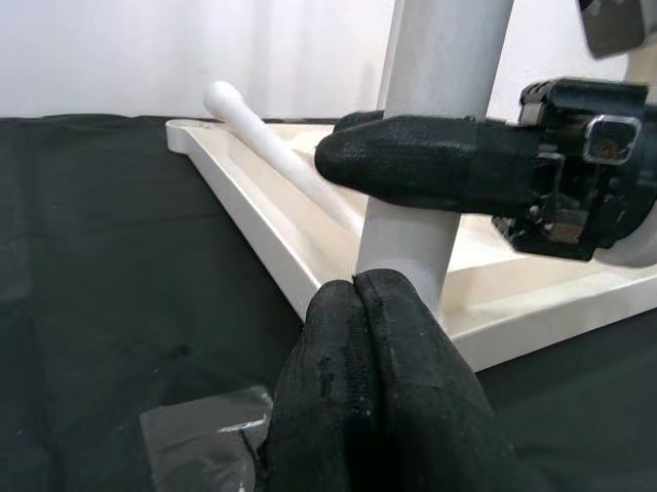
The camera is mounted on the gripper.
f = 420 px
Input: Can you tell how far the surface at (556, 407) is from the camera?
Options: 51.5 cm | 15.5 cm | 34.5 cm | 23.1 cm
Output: 23.1 cm
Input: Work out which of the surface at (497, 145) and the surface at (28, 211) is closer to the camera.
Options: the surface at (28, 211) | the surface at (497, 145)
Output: the surface at (497, 145)
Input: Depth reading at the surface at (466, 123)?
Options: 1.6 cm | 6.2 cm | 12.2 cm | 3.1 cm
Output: 12.2 cm
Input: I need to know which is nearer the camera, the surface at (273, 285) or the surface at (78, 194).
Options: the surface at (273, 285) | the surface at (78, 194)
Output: the surface at (273, 285)
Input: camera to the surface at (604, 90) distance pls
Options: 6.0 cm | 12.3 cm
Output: 12.3 cm
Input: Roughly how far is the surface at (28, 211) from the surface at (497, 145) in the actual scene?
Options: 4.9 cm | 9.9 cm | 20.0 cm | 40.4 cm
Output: 40.4 cm
